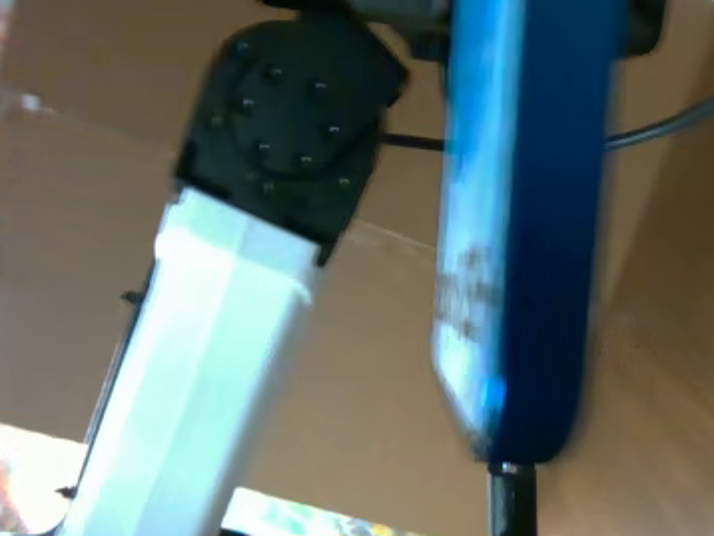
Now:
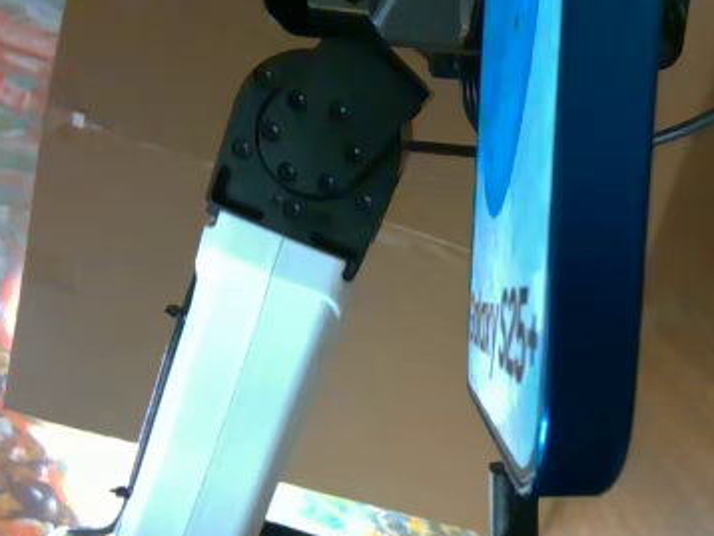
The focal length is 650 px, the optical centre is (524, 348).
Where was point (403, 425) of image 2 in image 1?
[371, 430]
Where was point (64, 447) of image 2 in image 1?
[10, 447]
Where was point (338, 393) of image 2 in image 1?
[303, 396]
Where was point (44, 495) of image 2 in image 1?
out of view
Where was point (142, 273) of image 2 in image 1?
[97, 267]
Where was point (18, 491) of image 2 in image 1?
out of view
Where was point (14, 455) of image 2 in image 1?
out of view
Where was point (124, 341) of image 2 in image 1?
[76, 338]
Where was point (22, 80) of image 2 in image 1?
out of view
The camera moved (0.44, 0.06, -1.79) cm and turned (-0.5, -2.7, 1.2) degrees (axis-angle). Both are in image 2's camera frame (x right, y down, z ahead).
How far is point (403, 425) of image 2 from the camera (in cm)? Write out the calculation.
In image 1: (371, 430)
Lens distortion: small
Corrected for the turn = (371, 430) rotated by (0.5, 2.7, -1.2) degrees = (405, 426)
Shift in x = 405 - 403 = 2 px, too small to triangulate
Depth by eye: about 90.3 cm
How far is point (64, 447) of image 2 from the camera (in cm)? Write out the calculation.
In image 1: (10, 447)
Lens distortion: too large to triangulate
Depth by eye: about 218.9 cm
